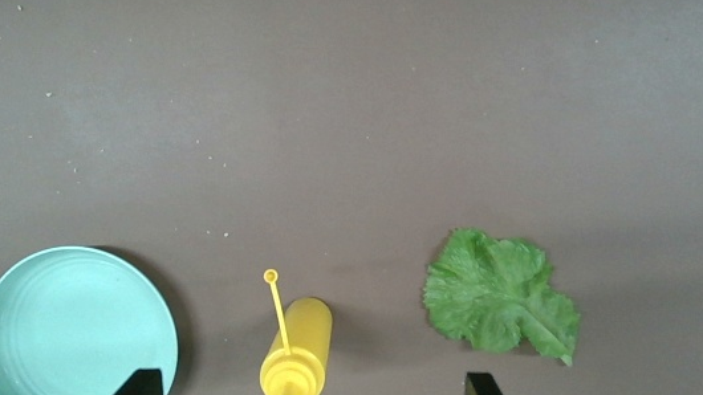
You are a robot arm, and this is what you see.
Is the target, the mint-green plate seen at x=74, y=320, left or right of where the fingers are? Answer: Left.
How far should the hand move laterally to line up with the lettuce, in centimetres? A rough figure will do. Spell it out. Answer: Right: fourteen centimetres.
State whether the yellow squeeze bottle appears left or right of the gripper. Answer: Left.
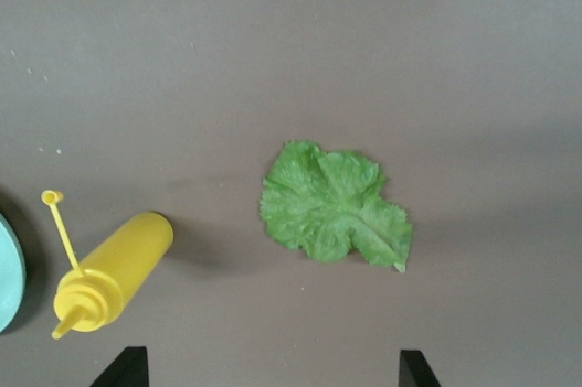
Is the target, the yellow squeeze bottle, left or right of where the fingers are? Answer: Left.
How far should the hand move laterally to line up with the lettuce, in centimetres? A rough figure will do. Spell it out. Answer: Right: three centimetres.
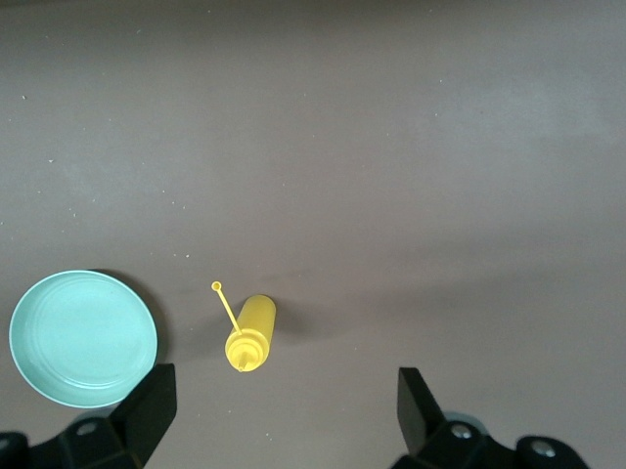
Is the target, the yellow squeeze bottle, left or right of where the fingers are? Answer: Left.
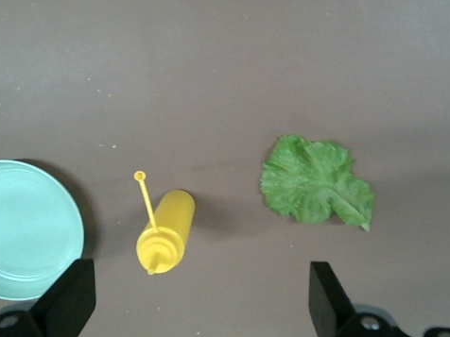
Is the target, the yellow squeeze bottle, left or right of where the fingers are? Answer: Left.
